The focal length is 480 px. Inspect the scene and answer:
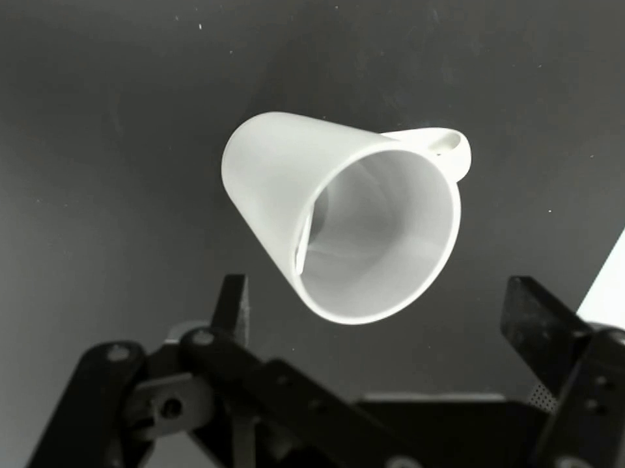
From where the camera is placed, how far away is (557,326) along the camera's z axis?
0.132 meters

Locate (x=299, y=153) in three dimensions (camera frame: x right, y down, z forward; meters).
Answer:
(-0.006, -0.036, 0.213)

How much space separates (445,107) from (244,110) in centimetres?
15.6

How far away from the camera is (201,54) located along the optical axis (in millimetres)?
269

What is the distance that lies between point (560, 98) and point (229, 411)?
0.407 meters

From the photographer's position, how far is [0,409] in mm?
297

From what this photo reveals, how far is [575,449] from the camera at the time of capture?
7.4 cm

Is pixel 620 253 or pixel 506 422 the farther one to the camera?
pixel 620 253

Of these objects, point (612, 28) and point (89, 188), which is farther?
point (612, 28)

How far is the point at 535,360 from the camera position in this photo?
144 mm

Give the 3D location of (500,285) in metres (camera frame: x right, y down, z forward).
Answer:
(0.180, 0.049, 0.469)

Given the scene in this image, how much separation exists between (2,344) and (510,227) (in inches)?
16.04

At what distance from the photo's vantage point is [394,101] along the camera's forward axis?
33.7cm

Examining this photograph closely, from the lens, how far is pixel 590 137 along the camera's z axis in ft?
1.444

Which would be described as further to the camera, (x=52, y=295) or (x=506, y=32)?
(x=506, y=32)

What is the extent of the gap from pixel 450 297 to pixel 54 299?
0.326 m

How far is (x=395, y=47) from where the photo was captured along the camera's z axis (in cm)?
32.1
